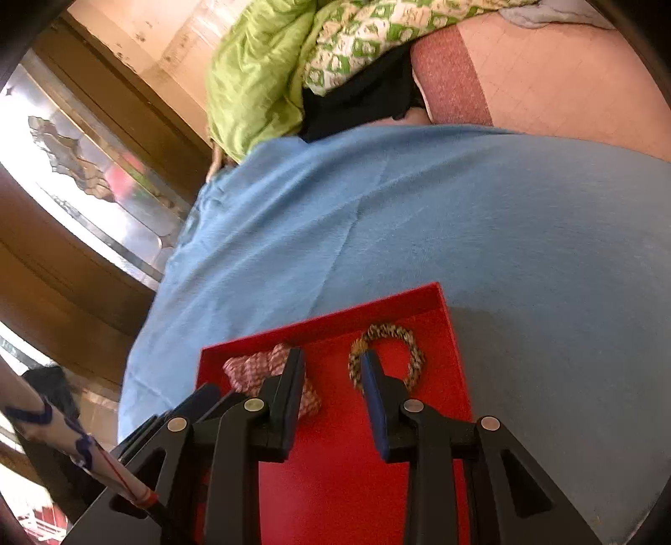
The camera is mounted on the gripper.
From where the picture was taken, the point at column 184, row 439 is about 5.8 cm away.
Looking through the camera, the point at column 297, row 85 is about 38.3 cm away.
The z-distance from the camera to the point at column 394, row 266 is 22.8 cm.
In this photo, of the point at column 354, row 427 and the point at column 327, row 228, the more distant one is the point at column 327, row 228.
